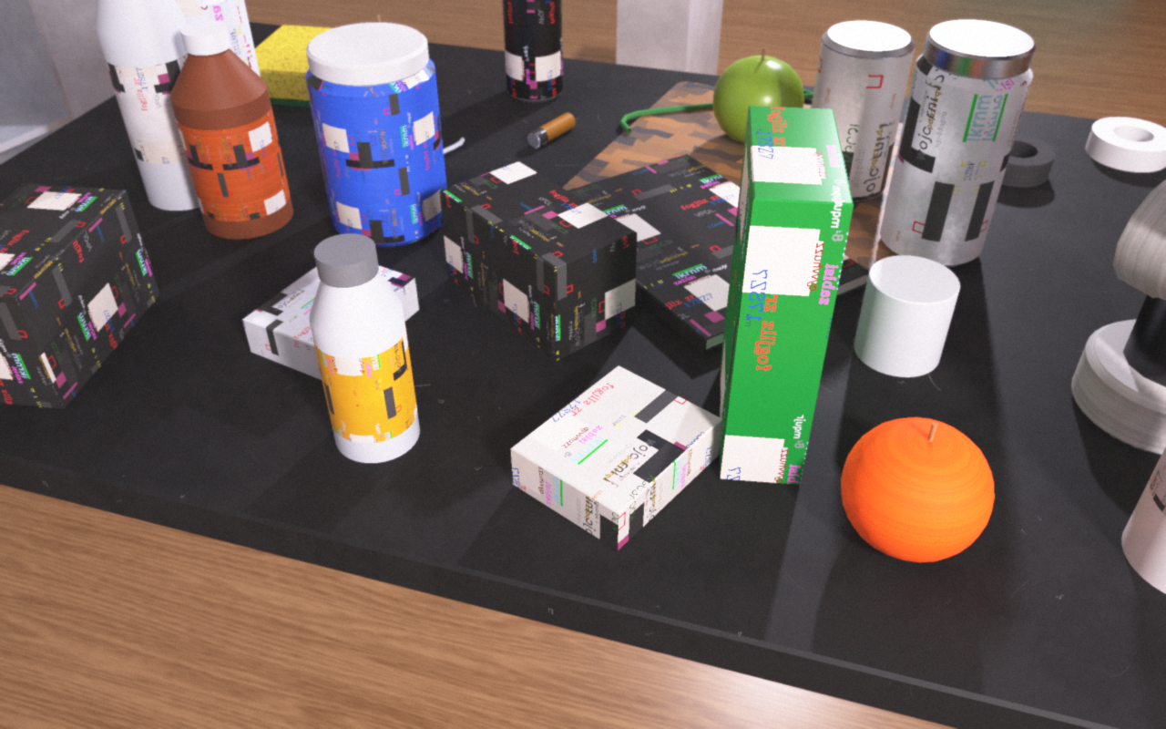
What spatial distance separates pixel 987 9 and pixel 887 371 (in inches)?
111.11

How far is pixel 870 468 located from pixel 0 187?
0.718 m

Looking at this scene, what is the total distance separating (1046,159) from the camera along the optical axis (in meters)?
0.787

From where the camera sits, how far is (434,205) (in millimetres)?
721

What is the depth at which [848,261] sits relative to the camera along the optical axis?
684 millimetres

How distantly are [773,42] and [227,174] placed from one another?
2.364m

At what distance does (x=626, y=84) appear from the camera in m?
0.957

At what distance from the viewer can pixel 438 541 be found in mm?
503

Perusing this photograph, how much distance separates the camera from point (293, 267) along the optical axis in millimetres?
704

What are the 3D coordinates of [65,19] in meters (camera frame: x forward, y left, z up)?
(1.604, 0.842, 0.560)

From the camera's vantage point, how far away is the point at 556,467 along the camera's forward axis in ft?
1.657

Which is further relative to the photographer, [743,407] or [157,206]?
[157,206]

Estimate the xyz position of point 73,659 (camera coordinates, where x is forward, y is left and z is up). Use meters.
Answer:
(1.202, 0.621, -0.359)

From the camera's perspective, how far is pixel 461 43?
2.790 meters

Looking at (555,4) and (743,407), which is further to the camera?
(555,4)

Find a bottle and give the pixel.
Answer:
[229, 138]

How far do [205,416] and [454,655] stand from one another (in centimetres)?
70.8

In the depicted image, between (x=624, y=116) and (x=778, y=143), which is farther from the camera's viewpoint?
(x=624, y=116)
